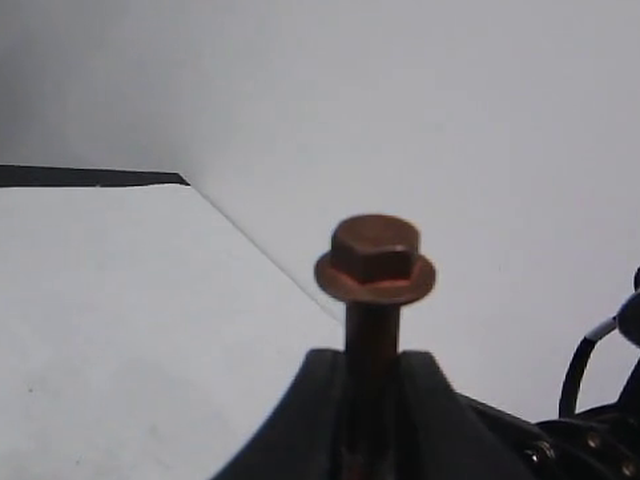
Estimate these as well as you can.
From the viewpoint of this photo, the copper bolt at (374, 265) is 4 inches away.
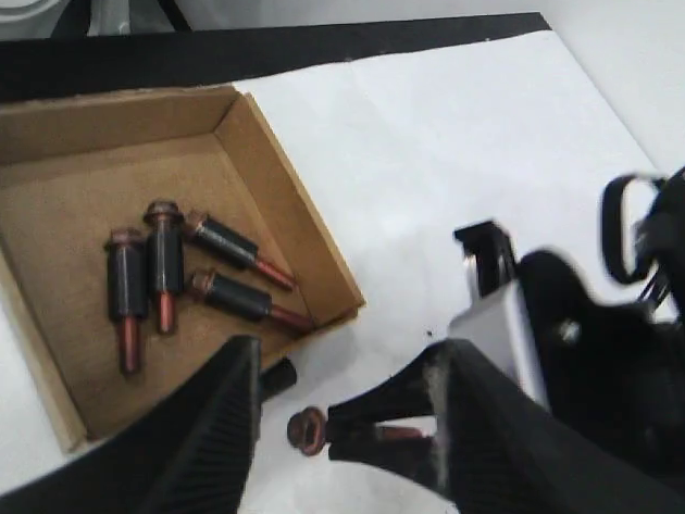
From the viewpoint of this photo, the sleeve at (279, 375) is 11 inches away.
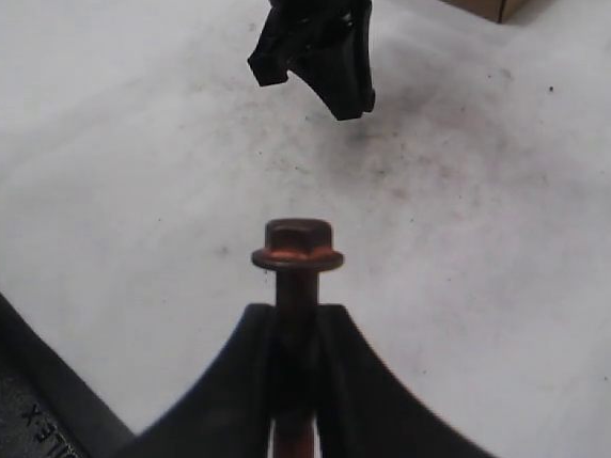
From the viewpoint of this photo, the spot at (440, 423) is 3 inches away.
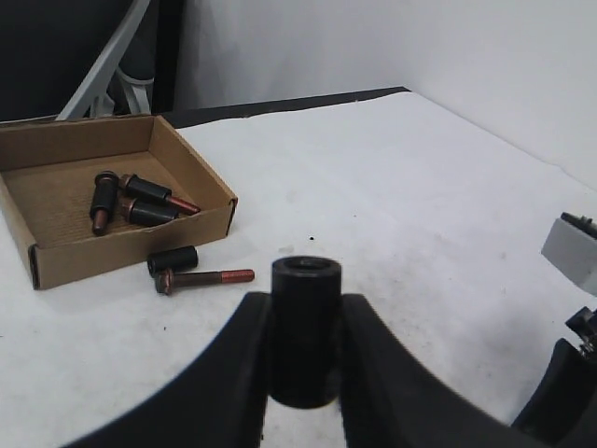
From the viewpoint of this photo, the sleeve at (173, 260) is 14 inches away.
